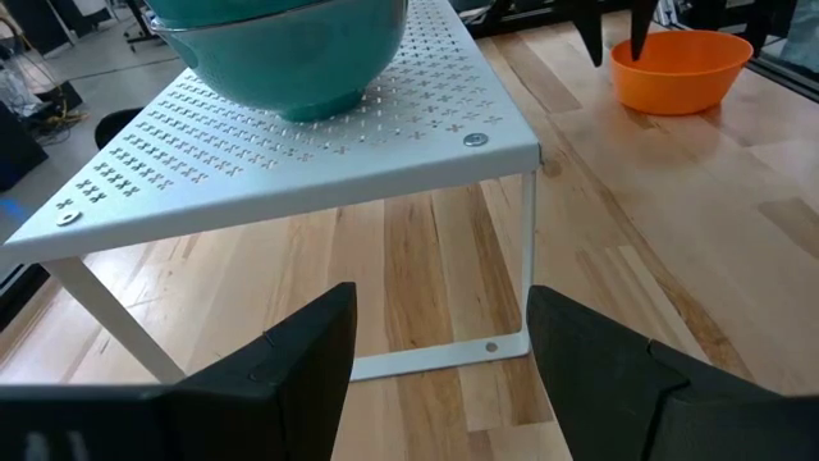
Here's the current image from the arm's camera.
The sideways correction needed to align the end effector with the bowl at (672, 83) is 224 mm to the right.
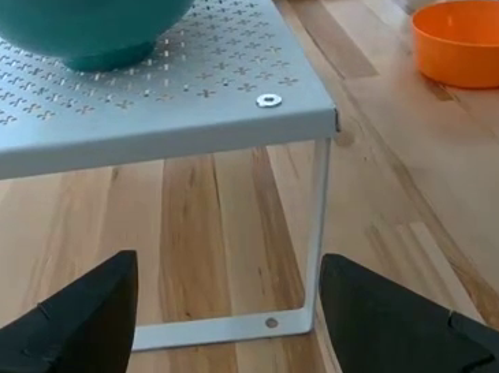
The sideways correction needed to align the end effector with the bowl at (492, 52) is 238 mm to the right.
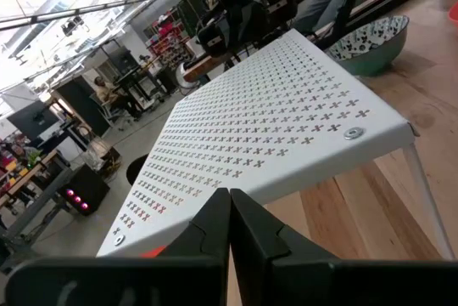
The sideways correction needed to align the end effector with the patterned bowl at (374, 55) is 228 mm to the right.
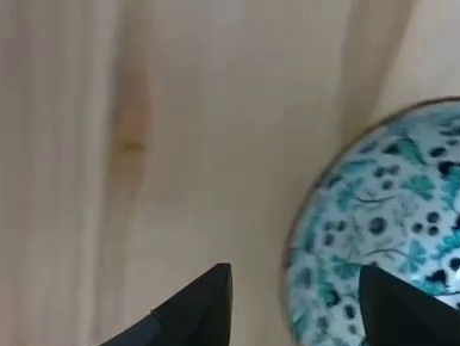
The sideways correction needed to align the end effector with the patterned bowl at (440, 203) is 72 mm to the right.
